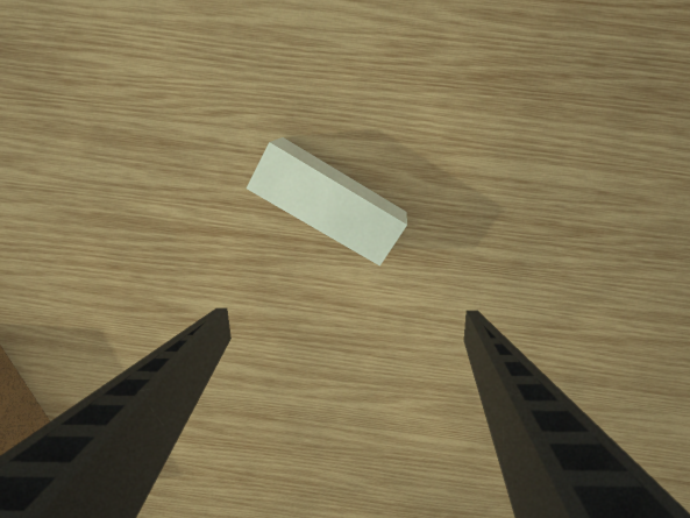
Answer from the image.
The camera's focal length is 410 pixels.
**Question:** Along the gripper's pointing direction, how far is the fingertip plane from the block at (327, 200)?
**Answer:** 7.4 centimeters

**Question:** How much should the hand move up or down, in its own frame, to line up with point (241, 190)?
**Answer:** Up: 2.0 centimeters

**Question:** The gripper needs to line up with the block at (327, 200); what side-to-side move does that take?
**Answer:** Left: 1.4 centimeters

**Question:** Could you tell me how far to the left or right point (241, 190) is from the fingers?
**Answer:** Left: 6.2 centimeters

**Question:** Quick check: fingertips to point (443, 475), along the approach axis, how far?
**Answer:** 9.5 centimeters

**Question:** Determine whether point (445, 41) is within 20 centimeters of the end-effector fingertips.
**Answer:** Yes

